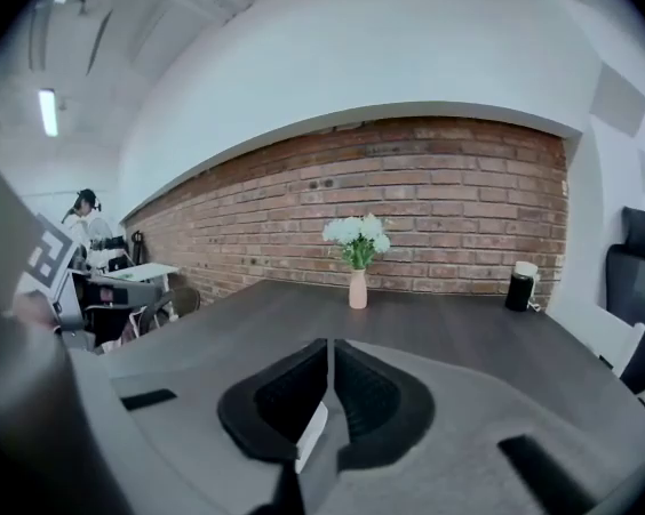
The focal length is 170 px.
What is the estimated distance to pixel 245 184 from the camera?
866 mm

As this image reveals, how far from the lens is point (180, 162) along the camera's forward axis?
905mm

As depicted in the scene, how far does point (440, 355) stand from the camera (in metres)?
0.294

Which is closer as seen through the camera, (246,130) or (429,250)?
(429,250)

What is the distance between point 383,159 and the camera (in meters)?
0.586

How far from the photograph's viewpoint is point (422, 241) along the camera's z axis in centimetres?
58.9

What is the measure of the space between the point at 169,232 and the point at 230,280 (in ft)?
3.224

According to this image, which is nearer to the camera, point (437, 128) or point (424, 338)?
point (424, 338)

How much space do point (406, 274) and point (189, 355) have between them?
73.6 cm

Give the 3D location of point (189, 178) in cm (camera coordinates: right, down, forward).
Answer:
(-103.7, -60.5, 108.9)

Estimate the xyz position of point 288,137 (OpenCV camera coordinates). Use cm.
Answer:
(-15.3, -53.0, 66.9)

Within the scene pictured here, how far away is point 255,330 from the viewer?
44.4 cm

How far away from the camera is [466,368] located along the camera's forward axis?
9.57 inches

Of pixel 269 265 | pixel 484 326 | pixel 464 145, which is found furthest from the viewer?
pixel 269 265

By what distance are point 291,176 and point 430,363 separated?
2.744ft

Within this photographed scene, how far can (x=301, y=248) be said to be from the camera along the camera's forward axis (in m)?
0.796

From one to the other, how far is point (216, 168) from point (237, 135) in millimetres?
388

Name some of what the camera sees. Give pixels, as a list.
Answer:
- case [311,431]
